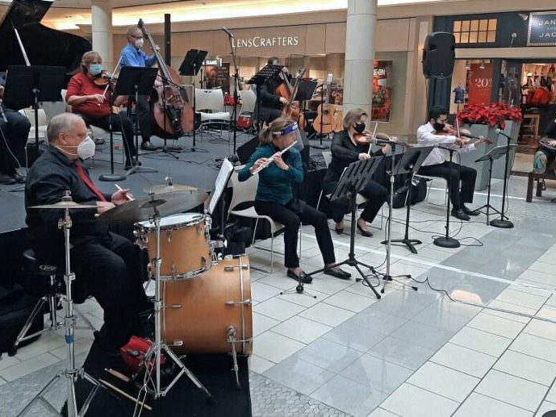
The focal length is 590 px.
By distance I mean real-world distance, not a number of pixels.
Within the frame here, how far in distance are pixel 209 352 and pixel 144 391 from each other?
42 cm

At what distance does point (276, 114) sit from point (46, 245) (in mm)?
5178

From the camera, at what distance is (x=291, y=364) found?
3.48 metres

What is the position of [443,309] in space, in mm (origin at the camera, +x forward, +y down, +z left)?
(4386, 748, -1226)

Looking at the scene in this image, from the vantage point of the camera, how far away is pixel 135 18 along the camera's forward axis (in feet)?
54.9

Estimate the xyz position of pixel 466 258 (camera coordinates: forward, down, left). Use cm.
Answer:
(568, 48, -180)

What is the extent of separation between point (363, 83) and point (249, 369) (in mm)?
6858

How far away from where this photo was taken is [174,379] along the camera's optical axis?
9.75ft

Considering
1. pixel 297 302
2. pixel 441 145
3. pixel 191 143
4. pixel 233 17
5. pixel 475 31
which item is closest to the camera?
pixel 297 302

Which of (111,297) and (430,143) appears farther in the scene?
(430,143)

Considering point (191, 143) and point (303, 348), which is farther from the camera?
point (191, 143)

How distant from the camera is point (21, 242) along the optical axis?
397cm

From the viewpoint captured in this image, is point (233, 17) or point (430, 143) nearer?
point (430, 143)

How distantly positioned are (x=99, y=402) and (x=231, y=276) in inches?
36.8

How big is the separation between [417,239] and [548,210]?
8.32 feet

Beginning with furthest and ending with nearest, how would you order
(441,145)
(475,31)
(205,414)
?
(475,31)
(441,145)
(205,414)

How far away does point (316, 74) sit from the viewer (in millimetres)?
14167

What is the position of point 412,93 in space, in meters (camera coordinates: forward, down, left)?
(12.96, -2.53, -2.95)

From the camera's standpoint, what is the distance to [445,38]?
8.38 m

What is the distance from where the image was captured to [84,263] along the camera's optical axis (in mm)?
3272

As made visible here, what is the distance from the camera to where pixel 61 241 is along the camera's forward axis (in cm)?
320

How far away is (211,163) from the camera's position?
7.06 meters

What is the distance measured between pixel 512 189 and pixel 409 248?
4.22 metres
